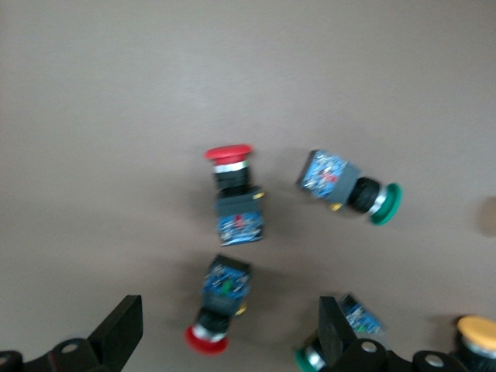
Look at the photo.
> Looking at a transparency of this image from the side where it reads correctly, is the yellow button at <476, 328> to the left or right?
right
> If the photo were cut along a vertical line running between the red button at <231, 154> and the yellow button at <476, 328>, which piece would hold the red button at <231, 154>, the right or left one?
left
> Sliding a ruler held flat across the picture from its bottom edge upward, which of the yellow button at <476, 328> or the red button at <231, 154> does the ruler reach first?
the yellow button
